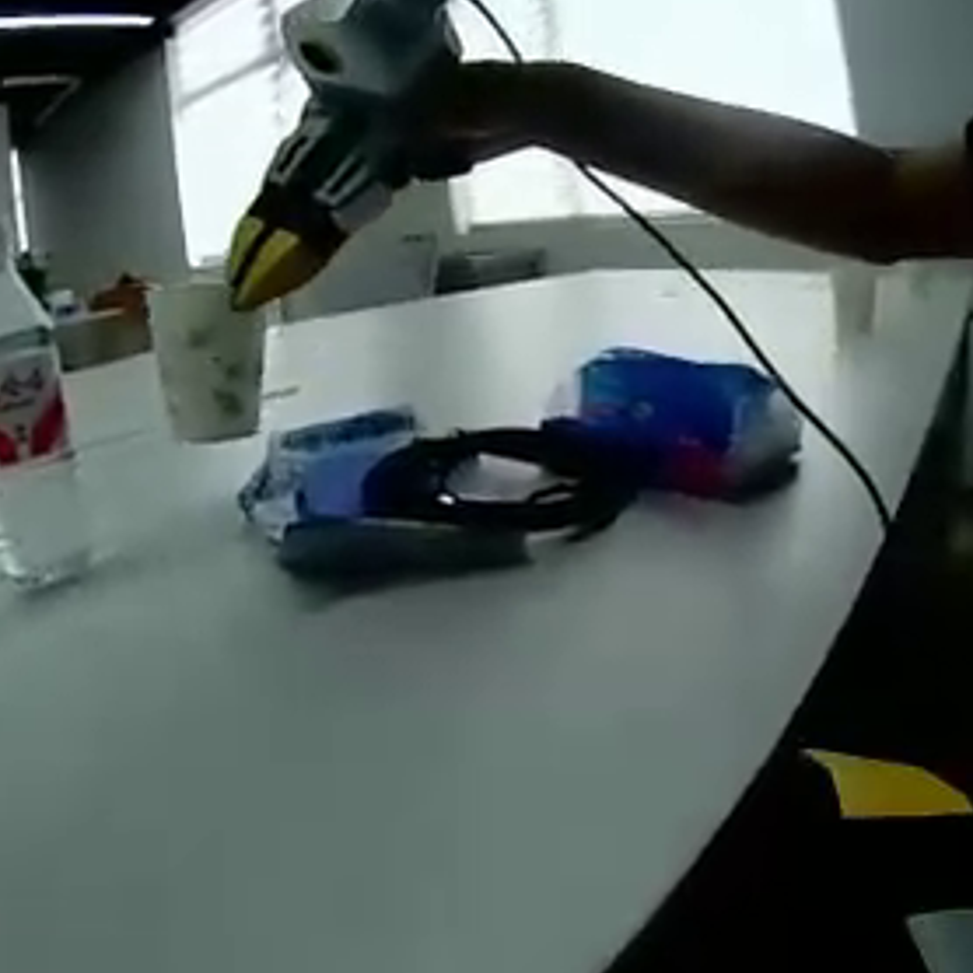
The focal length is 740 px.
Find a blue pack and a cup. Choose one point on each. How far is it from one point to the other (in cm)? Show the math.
Blue pack: at (684, 421), depth ≈ 37.0 cm
Cup: at (211, 358), depth ≈ 38.8 cm
Gap across the image ≈ 25.3 cm
Depth gap = 38.8 − 37.0 = 1.8 cm
Distance = √(gap across the image² + depth gap²) = √(25.3² + 1.8²) = 25.4 cm
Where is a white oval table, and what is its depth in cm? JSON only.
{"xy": [323, 726], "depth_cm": 21.3}
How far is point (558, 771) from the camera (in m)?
0.178
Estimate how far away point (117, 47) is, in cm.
505.8
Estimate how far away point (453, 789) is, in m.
0.178
